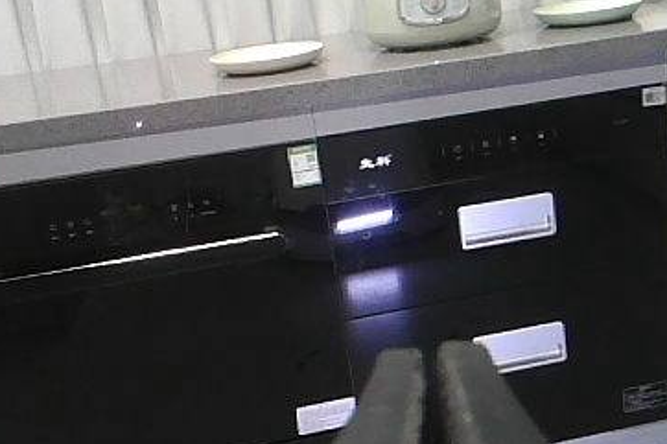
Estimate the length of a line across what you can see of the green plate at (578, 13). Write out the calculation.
Actual size ≈ 17.5 cm
Endpoints: (537, 17), (636, 8)
Size in the image = √((636 - 537)² + (17 - 8)²) = 99 px
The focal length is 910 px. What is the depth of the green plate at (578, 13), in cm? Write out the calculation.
Depth = focal length · actual size / size in the image = 910 · 17.5 / 99 = 160.9 cm
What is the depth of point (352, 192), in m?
1.46
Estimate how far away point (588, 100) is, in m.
1.50
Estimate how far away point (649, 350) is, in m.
1.65
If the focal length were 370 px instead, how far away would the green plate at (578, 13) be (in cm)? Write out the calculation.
Depth = focal length · actual size / size in the image = 370 · 17.5 / 99 = 65.4 cm
